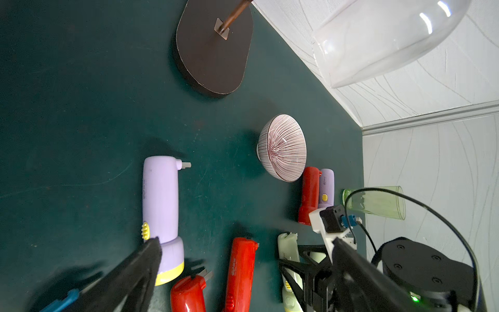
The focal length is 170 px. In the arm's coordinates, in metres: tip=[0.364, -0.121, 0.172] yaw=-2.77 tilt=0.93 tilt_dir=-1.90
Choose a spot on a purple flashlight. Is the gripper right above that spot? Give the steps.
Purple flashlight: at (160, 200)
Going straight down, the gripper lands at: (170, 219)
Error right in the image ≈ -0.011 m
Error up in the image ≈ 0.019 m
Image right, in the arm's axes = (cos(yaw), sin(yaw)) = (cos(-2.77), sin(-2.77)) = (-0.932, -0.363)
Image up, in the arm's axes = (-sin(yaw), cos(yaw)) = (0.363, -0.932)
Move = error right × image right + error up × image up = -0.011 × (-0.932, -0.363) + 0.019 × (0.363, -0.932) = (0.017, -0.014) m
Goal = tip + move = (0.364, -0.121) + (0.017, -0.014) = (0.381, -0.135) m
Distance to move = √(0.017² + (-0.014)²) = 0.022 m
Lined up (within 0.02 m)? 0.022 ≥ 0.02, so no
